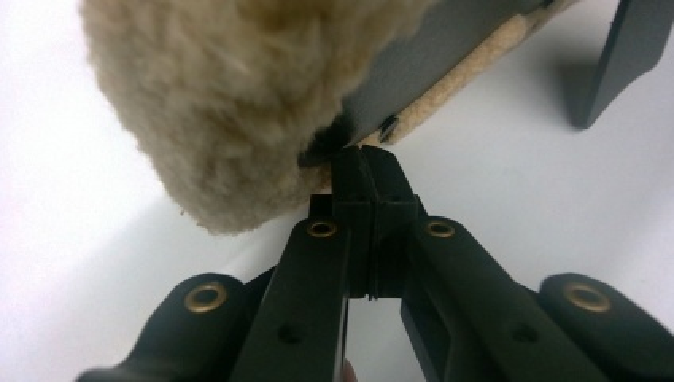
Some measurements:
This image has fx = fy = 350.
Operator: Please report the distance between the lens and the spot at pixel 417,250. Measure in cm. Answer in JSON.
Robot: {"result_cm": 7.4}
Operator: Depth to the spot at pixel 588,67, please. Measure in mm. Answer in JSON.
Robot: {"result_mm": 148}
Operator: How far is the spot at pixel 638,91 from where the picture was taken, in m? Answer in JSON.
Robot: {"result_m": 0.143}
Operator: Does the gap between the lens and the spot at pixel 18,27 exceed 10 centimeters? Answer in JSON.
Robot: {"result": true}
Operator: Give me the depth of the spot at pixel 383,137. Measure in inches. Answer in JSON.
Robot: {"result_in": 4.9}
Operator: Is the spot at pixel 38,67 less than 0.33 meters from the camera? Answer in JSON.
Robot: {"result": true}
